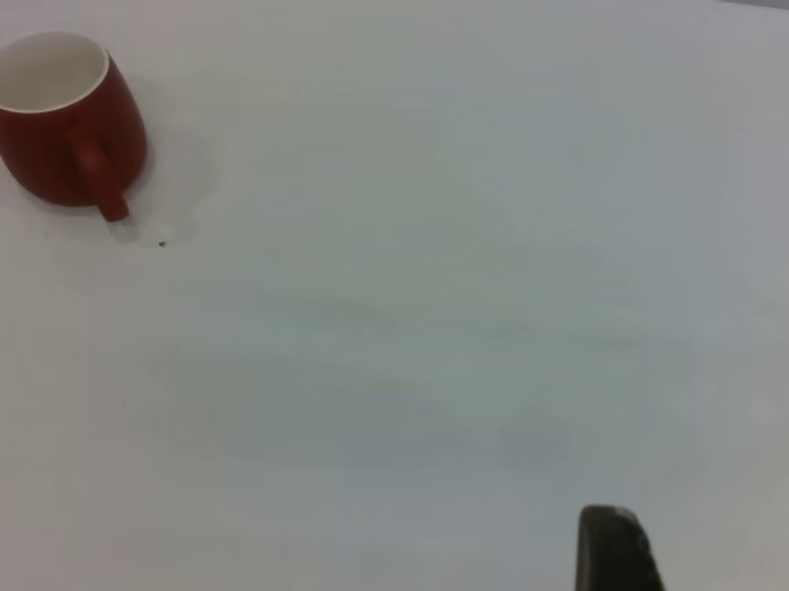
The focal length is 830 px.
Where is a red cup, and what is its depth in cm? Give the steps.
Pixel: (72, 124)
Endpoints: (73, 34), (73, 204)
Size in pixels = 204 − 34 = 170 px
True size ≈ 10.7 cm
Distance = focal length × true size ÷ size in pixels = 830 × 10.7 ÷ 170 = 52.2 cm
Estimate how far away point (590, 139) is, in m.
0.61
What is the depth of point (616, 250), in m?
0.56
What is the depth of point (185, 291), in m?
0.54
